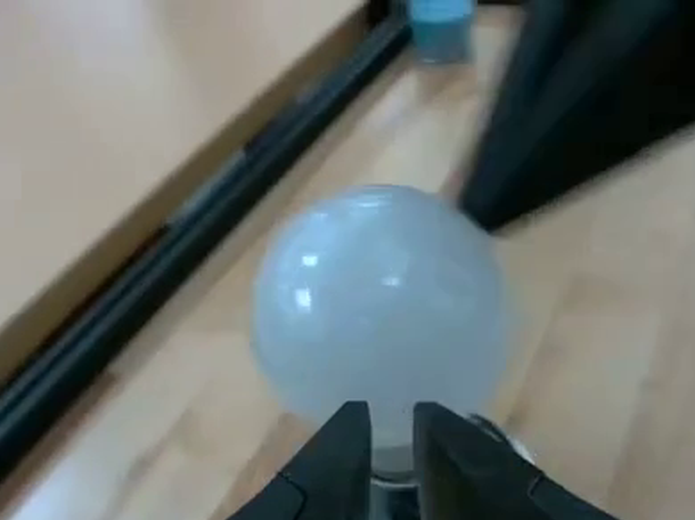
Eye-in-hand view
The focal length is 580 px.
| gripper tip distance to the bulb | 0.02 meters. |
